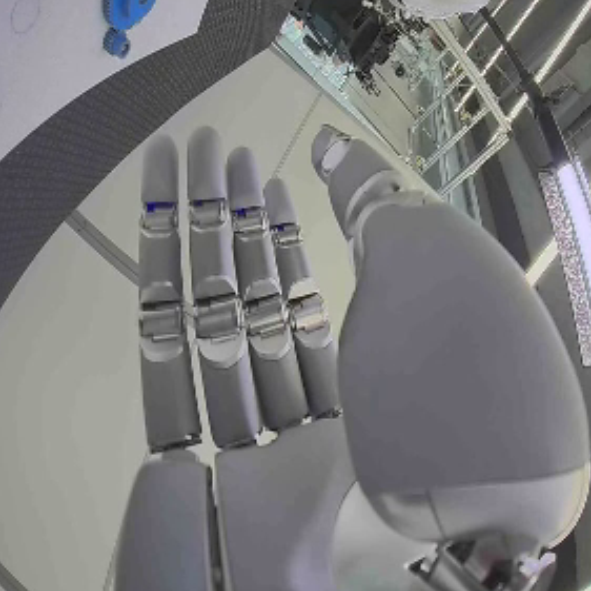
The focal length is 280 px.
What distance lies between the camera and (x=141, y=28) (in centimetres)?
22.3

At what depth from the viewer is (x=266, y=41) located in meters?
0.592

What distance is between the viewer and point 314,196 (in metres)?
1.307

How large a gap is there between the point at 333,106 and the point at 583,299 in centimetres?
128.1

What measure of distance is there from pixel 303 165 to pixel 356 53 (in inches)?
37.80

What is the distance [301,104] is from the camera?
1253mm

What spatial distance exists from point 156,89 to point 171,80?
0.107 feet

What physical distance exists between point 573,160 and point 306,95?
1.186m

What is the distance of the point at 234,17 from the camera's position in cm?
37.8

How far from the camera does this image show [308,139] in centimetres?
122.9

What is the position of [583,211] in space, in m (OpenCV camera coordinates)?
(0.566, -0.119, 0.355)

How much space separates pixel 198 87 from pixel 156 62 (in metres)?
0.178

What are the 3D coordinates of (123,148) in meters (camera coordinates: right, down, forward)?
(-0.255, -0.156, 0.352)

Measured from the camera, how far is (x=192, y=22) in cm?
29.1

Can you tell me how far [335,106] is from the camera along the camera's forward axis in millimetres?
1292

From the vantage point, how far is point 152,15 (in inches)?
8.71

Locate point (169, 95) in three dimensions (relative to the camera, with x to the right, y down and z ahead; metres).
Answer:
(-0.210, -0.238, 0.383)

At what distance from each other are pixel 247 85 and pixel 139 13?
1155 mm
